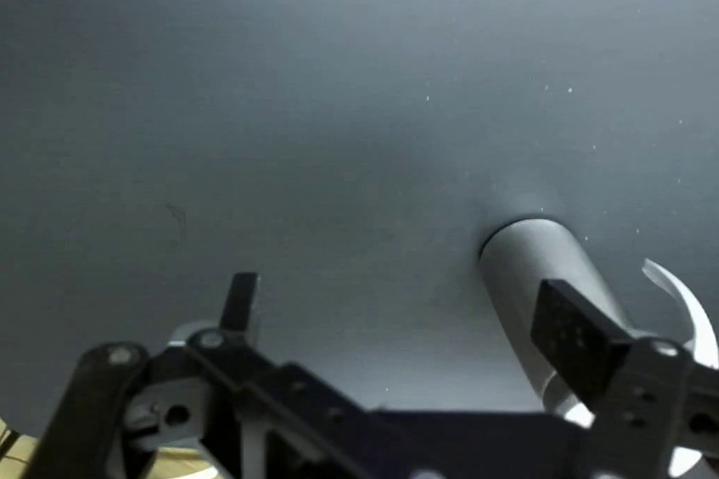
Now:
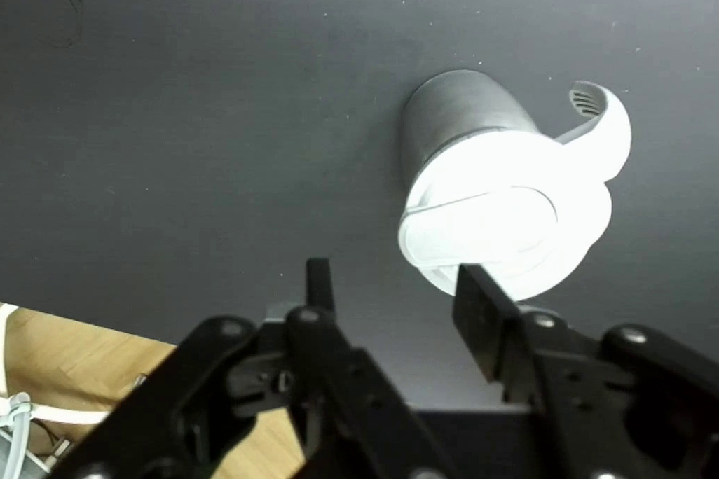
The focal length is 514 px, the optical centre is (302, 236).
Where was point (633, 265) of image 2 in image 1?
hidden
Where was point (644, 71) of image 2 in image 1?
[689, 196]
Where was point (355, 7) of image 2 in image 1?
[426, 183]
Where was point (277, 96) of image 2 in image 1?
[366, 258]
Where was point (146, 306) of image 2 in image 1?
hidden
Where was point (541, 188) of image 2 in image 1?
hidden
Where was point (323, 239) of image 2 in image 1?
[421, 359]
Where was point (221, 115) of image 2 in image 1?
[318, 278]
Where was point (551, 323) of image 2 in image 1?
on the gripper
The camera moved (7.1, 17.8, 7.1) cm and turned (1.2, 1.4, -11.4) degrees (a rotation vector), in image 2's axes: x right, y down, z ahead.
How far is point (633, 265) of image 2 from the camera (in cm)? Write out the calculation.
In image 1: hidden, so can't triangulate
Estimated depth ≈ 48.8 cm
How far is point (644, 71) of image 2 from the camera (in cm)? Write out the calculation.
In image 1: (689, 196)
Lens distortion: small
Corrected for the turn = (689, 196) rotated by (-1.2, -1.4, 11.4) degrees = (669, 282)
Disparity in y = 282 - 71 = 211 px
Pixels from centre = 282 - 236 = 46 px
Depth = (focal length × move down - pixels from centre × move ahead) / disparity = (514 × 17.8 - 46 × 7.1) / 211 = (9149.2 - 326.6) / 211 = 8822.6 / 211 = 41.8 cm
